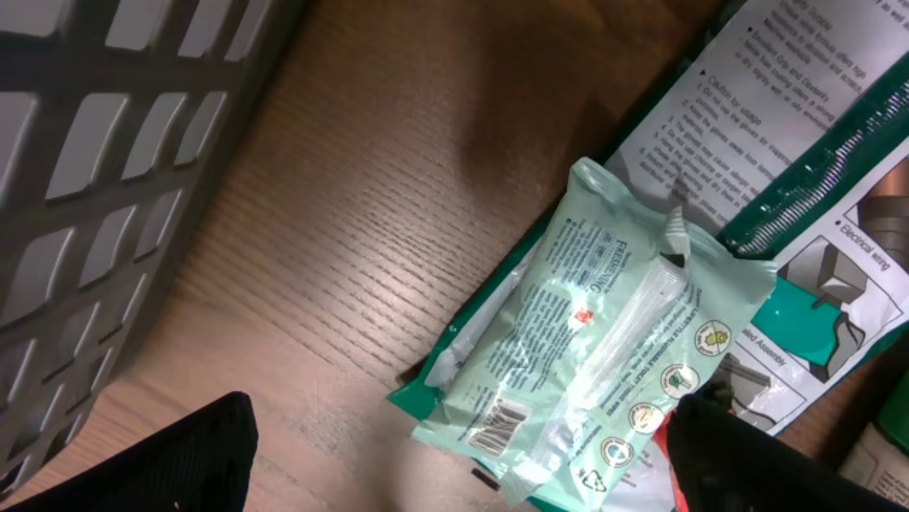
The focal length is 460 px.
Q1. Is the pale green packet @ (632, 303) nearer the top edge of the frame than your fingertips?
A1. Yes

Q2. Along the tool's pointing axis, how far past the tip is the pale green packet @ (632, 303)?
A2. 65 mm

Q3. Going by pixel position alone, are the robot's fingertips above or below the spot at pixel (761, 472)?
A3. Above

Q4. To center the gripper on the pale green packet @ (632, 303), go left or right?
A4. Right

